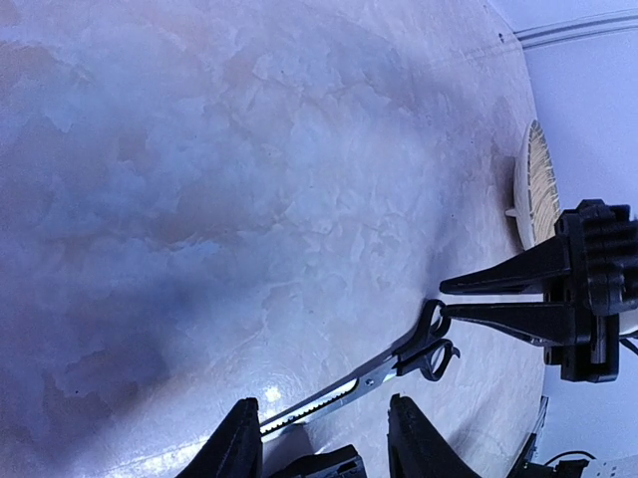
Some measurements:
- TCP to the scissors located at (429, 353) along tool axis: 8.5 cm
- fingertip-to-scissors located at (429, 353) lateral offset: Right 6.5 cm
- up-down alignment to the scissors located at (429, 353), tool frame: Down 6.1 cm
